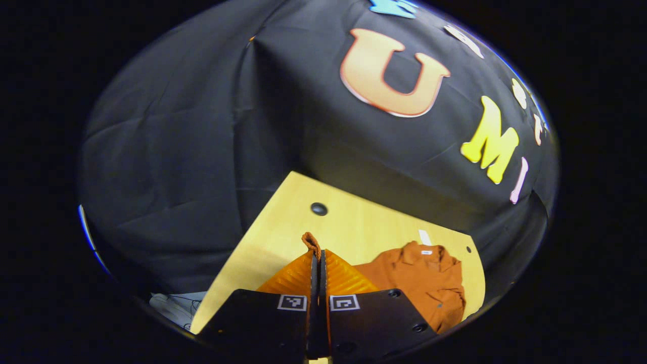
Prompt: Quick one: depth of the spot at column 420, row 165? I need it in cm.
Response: About 41.7 centimetres

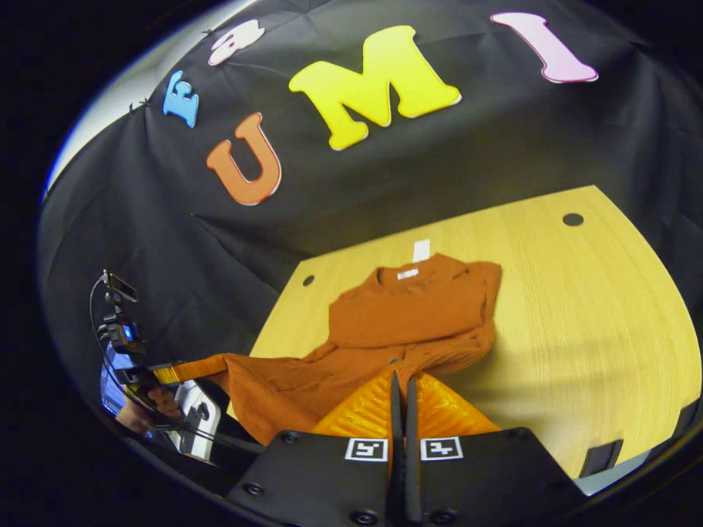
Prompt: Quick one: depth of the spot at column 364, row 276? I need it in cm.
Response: About 72.5 centimetres

